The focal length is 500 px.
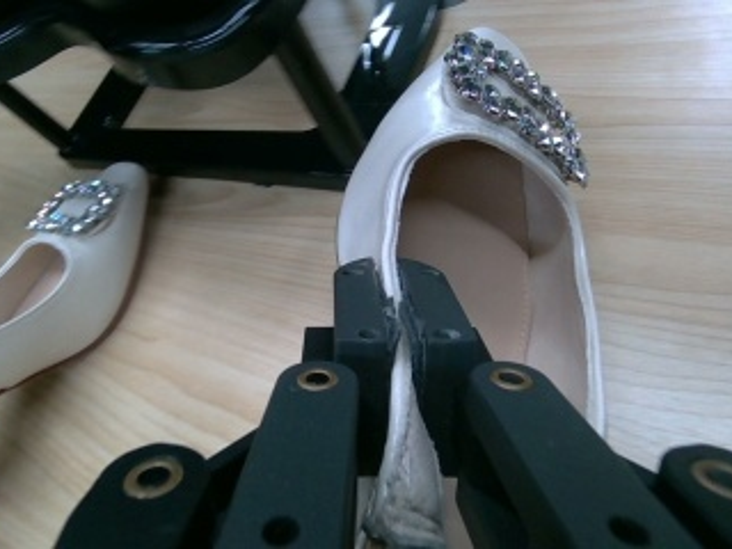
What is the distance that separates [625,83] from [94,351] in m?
0.299

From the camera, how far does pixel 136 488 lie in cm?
5.3

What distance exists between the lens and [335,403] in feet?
0.218

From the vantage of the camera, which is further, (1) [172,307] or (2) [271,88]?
(2) [271,88]

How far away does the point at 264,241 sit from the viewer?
0.261m

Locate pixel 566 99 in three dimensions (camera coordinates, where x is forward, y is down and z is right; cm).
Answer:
(23.2, -8.1, 9.2)

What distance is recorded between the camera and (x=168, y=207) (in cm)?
30.4

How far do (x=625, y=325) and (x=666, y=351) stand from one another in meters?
0.015

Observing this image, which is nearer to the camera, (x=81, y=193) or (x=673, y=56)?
(x=673, y=56)

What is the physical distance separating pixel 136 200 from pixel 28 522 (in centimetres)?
17.4

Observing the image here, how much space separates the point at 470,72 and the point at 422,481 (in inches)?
3.99

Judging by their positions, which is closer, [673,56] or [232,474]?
[232,474]

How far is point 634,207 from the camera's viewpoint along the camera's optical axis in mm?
198

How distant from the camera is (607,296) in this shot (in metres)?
0.187

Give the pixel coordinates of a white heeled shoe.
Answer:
[502, 216]

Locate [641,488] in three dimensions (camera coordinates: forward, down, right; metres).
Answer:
(0.052, 0.022, 0.028)

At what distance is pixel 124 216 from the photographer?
27.1cm

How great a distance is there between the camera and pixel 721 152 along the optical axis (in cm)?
19.5
